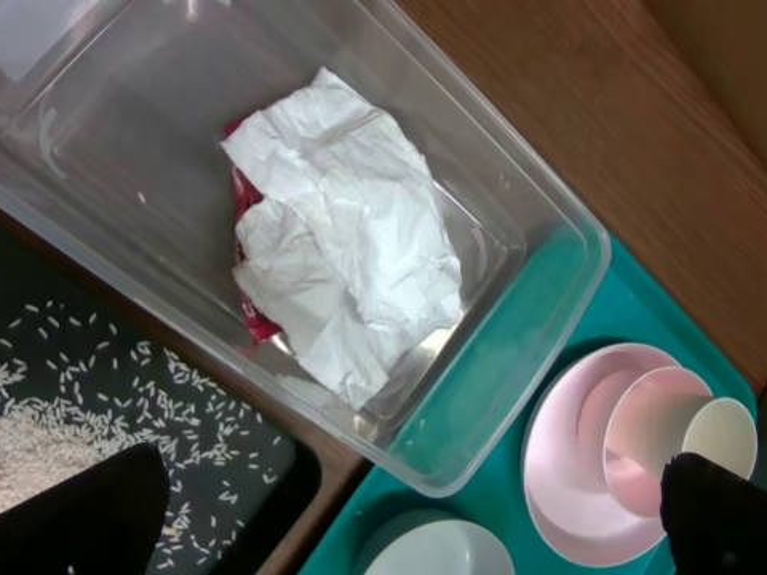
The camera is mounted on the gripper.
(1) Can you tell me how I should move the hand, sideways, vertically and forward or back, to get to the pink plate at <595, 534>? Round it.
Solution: right by 0.15 m, then down by 0.31 m, then forward by 0.23 m
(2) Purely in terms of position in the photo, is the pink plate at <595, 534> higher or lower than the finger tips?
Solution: lower
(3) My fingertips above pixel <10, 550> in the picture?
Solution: yes
